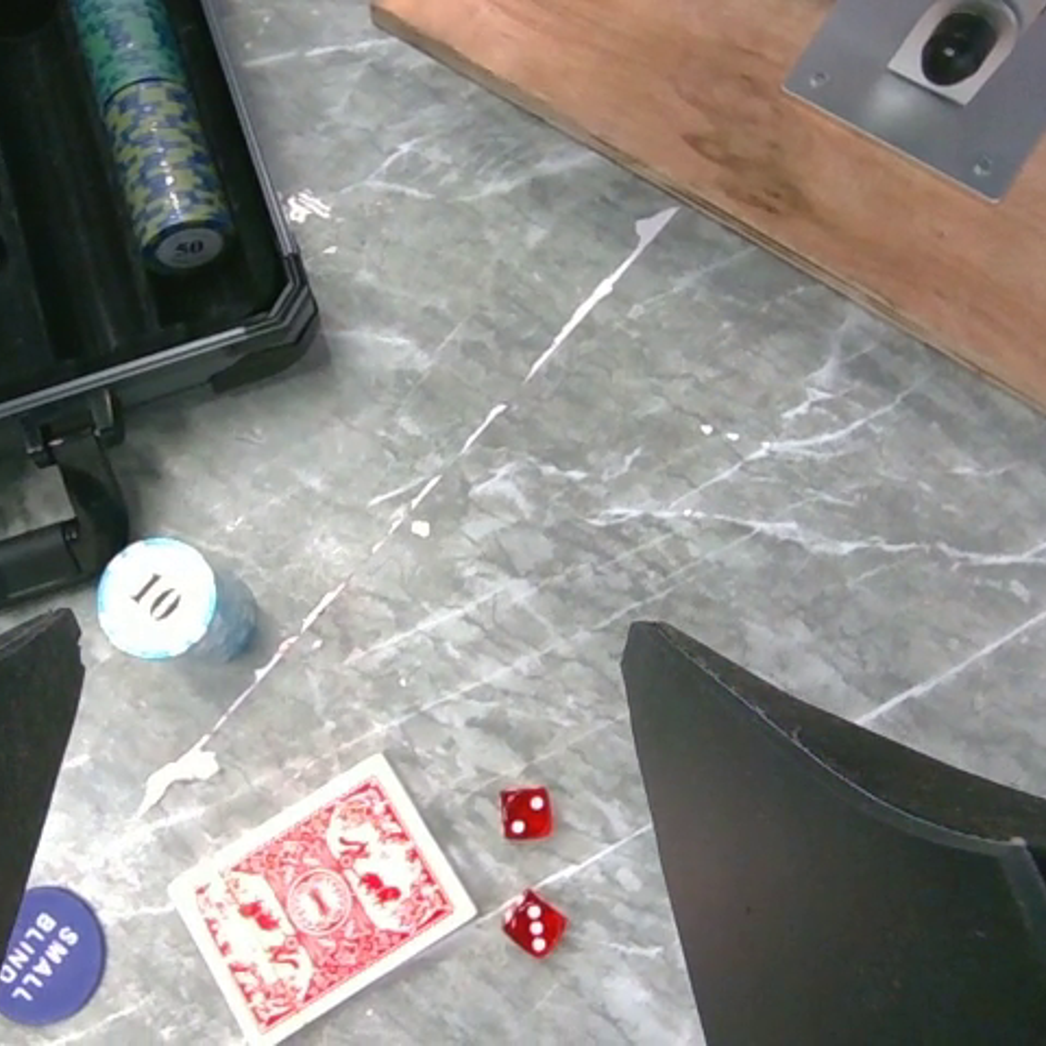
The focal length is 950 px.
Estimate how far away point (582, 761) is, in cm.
35.6
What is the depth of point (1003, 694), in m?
0.353
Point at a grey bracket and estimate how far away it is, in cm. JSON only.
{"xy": [972, 131], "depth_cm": 38.5}
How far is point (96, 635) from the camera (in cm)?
37.7
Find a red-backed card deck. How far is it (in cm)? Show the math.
Location: (330, 894)
Edges: (211, 970), (427, 835)
Size in the image = sqrt((427 - 211)^2 + (970 - 835)^2) = 255 px
Physical size ≈ 8.9 cm
Depth = focal length * physical size / size in the image = 950 * 8.9 / 255 = 33.2 cm
